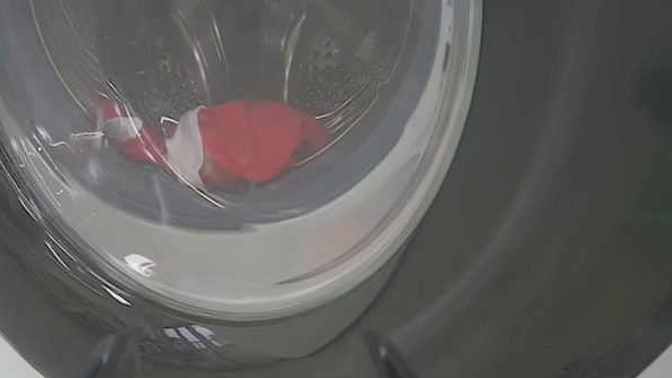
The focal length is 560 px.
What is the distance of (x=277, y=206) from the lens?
0.448 meters

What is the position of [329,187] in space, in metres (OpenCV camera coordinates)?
(-0.006, -0.001, 0.437)

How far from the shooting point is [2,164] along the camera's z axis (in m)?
0.368

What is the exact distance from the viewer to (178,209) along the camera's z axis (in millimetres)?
445

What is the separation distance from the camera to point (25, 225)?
1.246 feet

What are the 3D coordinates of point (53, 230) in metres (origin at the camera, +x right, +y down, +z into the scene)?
(-0.213, 0.030, 0.391)

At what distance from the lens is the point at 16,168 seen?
1.232 ft

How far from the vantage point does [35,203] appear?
383mm

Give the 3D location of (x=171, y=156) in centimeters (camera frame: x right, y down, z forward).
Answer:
(-14.0, -2.9, 46.5)

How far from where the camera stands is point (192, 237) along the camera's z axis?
42.7 cm

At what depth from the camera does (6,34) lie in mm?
358

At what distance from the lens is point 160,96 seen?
447mm
